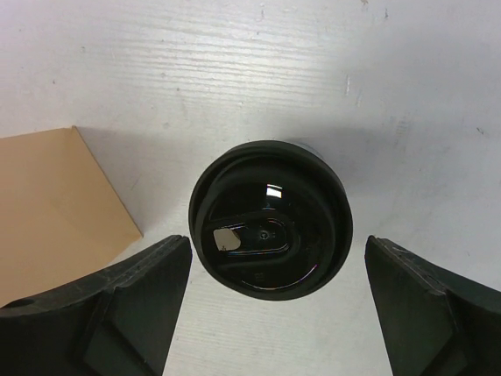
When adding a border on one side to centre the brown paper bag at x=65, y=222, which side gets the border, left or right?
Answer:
left
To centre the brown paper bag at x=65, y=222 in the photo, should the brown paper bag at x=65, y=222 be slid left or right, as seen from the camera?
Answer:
right
